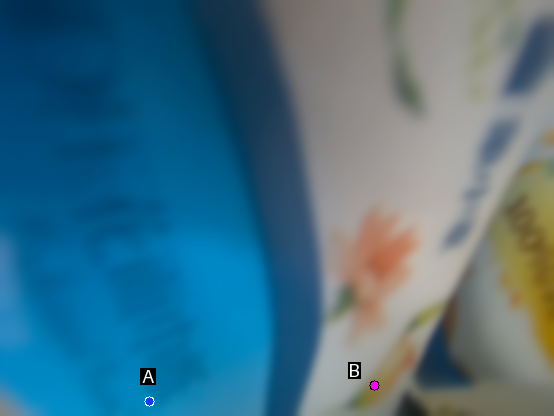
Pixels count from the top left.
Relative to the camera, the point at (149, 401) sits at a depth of 2.3 inches.
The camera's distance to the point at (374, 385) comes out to 2.6 inches.
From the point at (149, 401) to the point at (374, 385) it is 2.4 inches.
